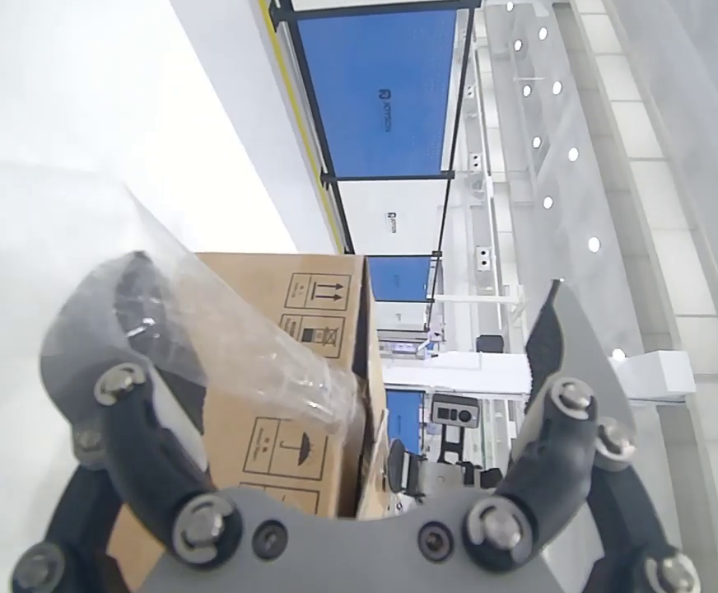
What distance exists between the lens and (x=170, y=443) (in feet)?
0.24

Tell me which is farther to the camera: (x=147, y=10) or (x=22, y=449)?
(x=147, y=10)

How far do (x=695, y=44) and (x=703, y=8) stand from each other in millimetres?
440

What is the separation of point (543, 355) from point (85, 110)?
28.2 centimetres

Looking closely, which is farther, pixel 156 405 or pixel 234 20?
pixel 234 20

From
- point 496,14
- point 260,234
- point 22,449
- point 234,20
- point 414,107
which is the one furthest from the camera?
point 496,14

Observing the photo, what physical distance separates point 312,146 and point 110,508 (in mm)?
3163

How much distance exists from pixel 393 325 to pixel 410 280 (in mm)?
1417

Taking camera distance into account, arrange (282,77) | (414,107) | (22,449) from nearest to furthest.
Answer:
1. (22,449)
2. (282,77)
3. (414,107)

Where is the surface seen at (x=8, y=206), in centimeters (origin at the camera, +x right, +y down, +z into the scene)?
(-17.9, -4.5, 18.6)

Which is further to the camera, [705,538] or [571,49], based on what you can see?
[571,49]

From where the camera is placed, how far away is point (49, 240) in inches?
8.34

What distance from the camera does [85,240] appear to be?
0.775 feet

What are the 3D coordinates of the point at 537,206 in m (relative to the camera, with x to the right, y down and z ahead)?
(3.244, -1.641, 7.081)

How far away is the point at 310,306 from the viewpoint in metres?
0.31

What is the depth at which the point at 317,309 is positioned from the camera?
31.1 centimetres

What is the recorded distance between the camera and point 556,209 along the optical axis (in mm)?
6883

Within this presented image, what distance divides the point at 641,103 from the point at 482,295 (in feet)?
12.24

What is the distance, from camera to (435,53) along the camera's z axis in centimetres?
229.8

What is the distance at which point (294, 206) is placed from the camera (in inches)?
108.30

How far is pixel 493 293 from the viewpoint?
23.059 ft

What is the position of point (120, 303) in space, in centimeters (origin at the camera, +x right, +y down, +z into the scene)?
(-5.3, 0.2, 8.6)

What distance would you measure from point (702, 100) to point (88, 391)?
6836 millimetres
